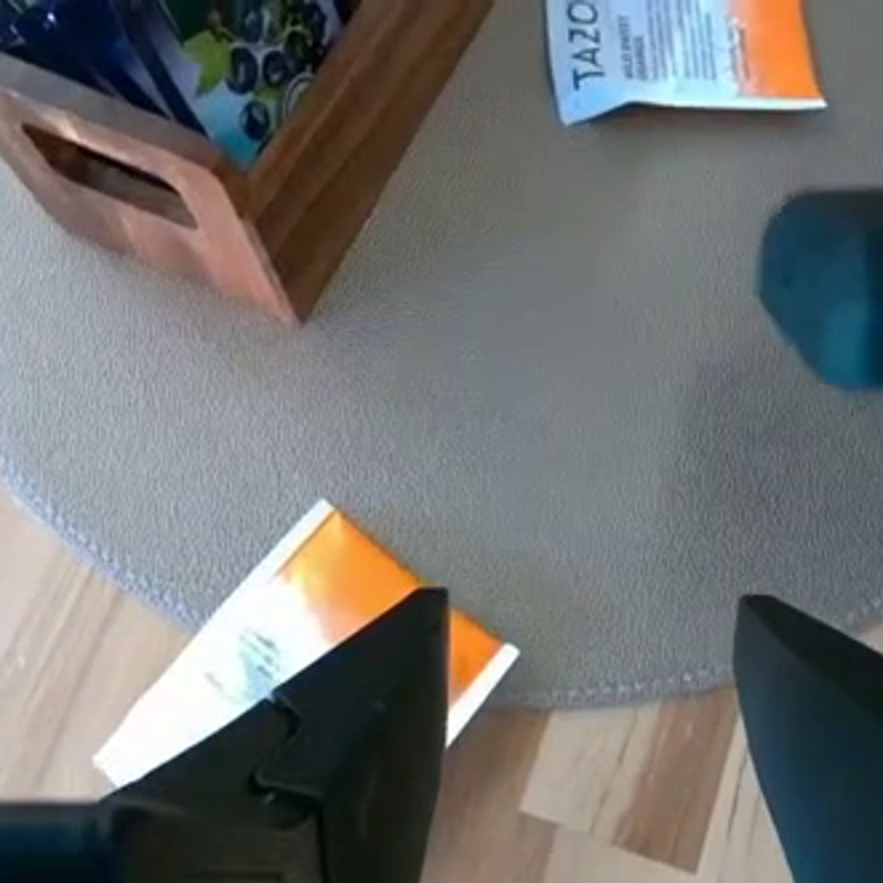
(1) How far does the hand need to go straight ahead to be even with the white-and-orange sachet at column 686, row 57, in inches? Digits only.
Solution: 7.8
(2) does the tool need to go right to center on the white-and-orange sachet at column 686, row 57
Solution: yes
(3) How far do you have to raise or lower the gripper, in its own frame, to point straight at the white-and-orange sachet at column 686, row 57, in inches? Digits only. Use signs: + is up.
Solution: 3.5
